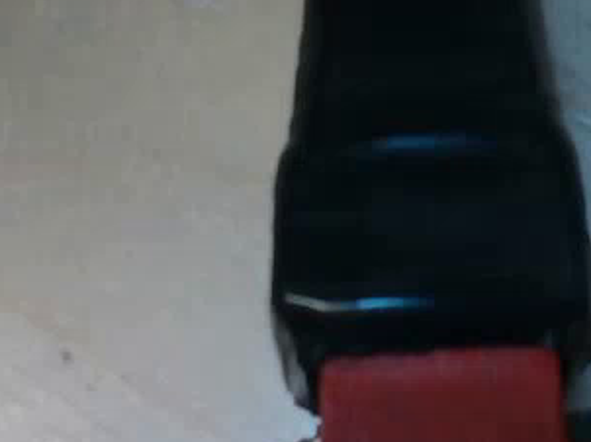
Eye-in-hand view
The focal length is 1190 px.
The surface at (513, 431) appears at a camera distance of 9 cm.
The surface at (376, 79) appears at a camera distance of 11 cm.
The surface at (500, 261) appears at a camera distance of 9 cm.
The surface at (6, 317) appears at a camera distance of 15 cm.
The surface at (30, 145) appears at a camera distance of 15 cm.
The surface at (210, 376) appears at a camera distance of 14 cm.
